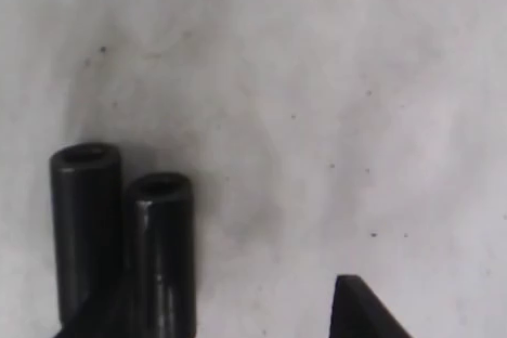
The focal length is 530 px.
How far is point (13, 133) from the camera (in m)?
0.13
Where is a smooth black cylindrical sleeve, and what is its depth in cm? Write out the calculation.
Pixel: (159, 204)
Edges: (132, 266), (194, 264)
Size in the image = √((194 − 132)² + (266 − 264)²) = 62 px
Actual size ≈ 1.5 cm
Depth = focal length × actual size ÷ size in the image = 530 × 1.5 ÷ 62 = 12.8 cm
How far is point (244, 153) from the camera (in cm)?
14.1
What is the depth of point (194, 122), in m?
0.14
